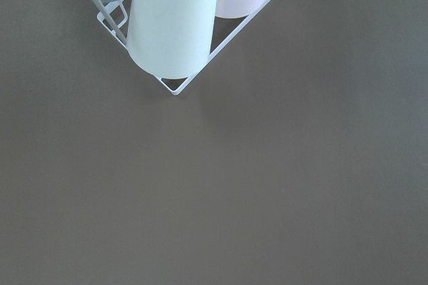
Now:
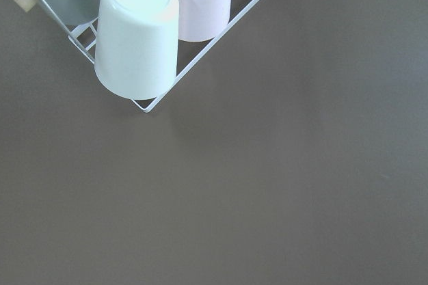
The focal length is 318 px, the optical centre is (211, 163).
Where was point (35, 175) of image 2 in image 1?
[62, 159]
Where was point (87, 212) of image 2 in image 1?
[114, 198]
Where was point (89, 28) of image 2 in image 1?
[118, 7]
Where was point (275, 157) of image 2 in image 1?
[311, 144]
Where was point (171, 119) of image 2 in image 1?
[201, 102]
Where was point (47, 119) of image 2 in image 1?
[75, 102]
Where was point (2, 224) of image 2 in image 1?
[30, 208]
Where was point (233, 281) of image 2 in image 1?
[263, 272]
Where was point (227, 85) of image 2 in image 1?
[260, 67]
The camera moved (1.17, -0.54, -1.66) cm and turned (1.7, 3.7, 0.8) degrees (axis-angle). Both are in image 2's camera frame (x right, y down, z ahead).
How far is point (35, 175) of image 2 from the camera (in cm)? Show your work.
Same point in image 1: (62, 159)
Lens distortion: small
Corrected for the turn = (62, 159) rotated by (-1.7, -3.7, -0.8) degrees = (36, 171)
Parallax in y = 171 - 175 = -4 px, too small to triangulate
Estimated depth ~ 37.1 cm
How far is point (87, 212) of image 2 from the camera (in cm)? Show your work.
Same point in image 1: (114, 198)
Lens distortion: small
Corrected for the turn = (114, 198) rotated by (-1.7, -3.7, -0.8) degrees = (91, 210)
Parallax in x = 91 - 87 = 4 px, too small to triangulate
Estimated depth ~ 36.8 cm
